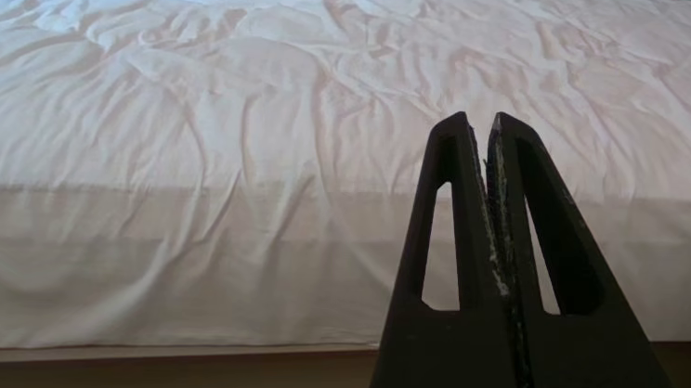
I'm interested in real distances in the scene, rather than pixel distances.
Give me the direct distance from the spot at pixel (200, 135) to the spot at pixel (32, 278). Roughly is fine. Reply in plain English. Straight-line distance, the spot at pixel (200, 135) to the spot at pixel (32, 278): 233 millimetres.
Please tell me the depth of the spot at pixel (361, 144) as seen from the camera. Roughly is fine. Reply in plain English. The spot at pixel (361, 144) is at a depth of 684 millimetres.
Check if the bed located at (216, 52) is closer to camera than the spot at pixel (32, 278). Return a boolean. false
